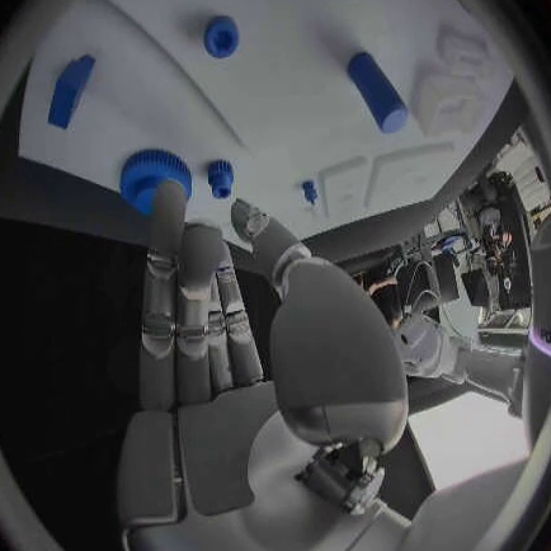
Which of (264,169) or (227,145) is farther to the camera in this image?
(264,169)

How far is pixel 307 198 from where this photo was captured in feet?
0.59

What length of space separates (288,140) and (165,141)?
0.304ft

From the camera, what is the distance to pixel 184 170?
11.4 centimetres

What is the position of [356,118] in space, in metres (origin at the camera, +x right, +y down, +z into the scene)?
(0.066, -0.101, 0.108)

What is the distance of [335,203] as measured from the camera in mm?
221

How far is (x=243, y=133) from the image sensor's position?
105 mm

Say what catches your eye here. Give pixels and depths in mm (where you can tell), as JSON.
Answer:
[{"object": "blue block", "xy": [70, 88]}, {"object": "blue cylinder", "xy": [377, 92]}, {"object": "large blue gear", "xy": [147, 172], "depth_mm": 94}, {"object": "small blue gear", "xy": [221, 174], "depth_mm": 122}]

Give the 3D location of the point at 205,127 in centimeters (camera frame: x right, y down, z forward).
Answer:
(-4.6, -8.1, 9.4)

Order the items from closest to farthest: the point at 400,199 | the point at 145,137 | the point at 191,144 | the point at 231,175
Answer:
the point at 145,137, the point at 191,144, the point at 231,175, the point at 400,199

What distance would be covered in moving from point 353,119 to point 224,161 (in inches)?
4.28

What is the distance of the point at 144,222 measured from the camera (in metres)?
0.17

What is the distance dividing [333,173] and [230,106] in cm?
11.7

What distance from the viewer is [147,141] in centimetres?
8.4

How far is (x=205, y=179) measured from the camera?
138 mm

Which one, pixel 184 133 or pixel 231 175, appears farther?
pixel 231 175

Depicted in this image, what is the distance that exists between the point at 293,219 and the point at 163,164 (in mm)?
191

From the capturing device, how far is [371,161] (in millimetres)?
158
